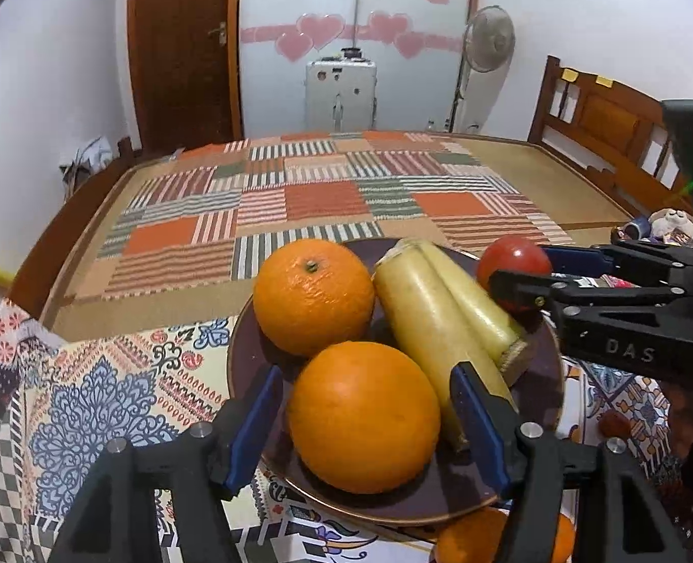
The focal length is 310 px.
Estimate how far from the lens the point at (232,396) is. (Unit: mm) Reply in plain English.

In this image, the depth of the point at (232,396) is roughly 141 millimetres.

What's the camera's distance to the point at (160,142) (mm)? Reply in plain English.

The camera sees the point at (160,142) at a depth of 2072 millimetres.

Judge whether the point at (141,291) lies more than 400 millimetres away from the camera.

yep

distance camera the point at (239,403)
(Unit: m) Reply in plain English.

Looking through the camera, the point at (239,403) is about 0.087 metres away.

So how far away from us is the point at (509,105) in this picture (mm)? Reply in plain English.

The point at (509,105) has a depth from the camera of 1447 millimetres.

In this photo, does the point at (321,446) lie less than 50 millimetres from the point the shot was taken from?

nope

